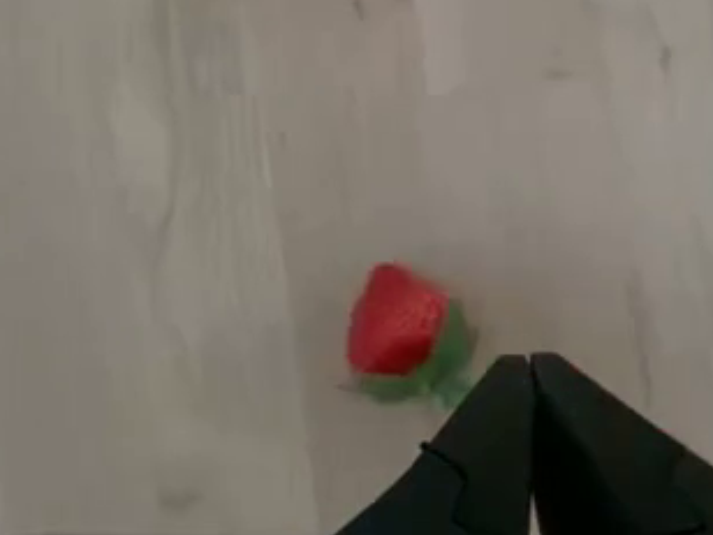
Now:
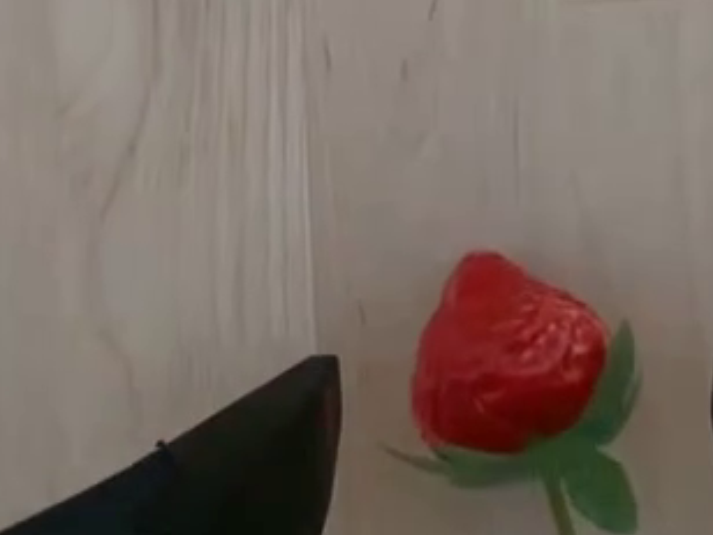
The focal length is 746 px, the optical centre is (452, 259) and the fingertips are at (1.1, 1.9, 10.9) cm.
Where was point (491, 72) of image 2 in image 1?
[387, 144]
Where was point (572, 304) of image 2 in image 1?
[432, 286]
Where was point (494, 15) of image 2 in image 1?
[386, 107]
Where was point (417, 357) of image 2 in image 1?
[347, 324]
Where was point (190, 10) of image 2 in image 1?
[197, 123]
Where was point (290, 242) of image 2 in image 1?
[269, 258]
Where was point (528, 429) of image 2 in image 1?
[411, 364]
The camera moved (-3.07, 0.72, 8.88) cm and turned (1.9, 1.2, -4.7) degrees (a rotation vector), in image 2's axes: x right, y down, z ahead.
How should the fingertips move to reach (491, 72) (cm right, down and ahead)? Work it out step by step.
Match in image 1: (387, 144)
Lens distortion: small
Without the rotation = (387, 144) rotated by (-1.9, -1.2, 4.7) degrees = (380, 163)
Shift in x = 380 - 491 = -111 px
Pixels from centre = 380 - 452 = -72 px
Depth = (focal length * move right - pixels from centre * move ahead) / shift = (746 * (-3.07) - (-72) * 8.88) / (-111) = (-2290.22 - (-639.36)) / (-111) = -1650.86 / (-111) = 14.9 cm
Right of the camera = (x - centre x) * depth / focal length = (491 - 452) * 14.9 / 746 = 0.8 cm
Down from the camera = (y - centre y) * depth / focal length = (72 - 259) * 14.9 / 746 = -3.7 cm
From the fingertips = (right, down, depth) - fingertips = (0.8, -3.7, 14.9) - (1.1, 1.9, 10.9) = (-0.3, -5.6, 4.0) cm
Between the fingers? no
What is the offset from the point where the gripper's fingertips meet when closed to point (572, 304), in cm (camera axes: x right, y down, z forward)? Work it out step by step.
Match in image 1: (432, 286)
Lens distortion: small
Without the rotation = (432, 286) rotated by (-1.9, -1.2, 4.7) degrees = (413, 308)
Shift in x = 413 - 572 = -159 px
Pixels from centre = 413 - 452 = -39 px
Depth = (focal length * move right - pixels from centre * move ahead) / shift = (746 * (-3.07) - (-39) * 8.88) / (-159) = (-2290.22 - (-346.32)) / (-159) = -1943.9 / (-159) = 12.2 cm
Right of the camera = (x - centre x) * depth / focal length = (572 - 452) * 12.2 / 746 = 2.0 cm
Down from the camera = (y - centre y) * depth / focal length = (304 - 259) * 12.2 / 746 = 0.7 cm
From the fingertips = (right, down, depth) - fingertips = (2.0, 0.7, 12.2) - (1.1, 1.9, 10.9) = (0.9, -1.2, 1.3) cm
Between the fingers? no
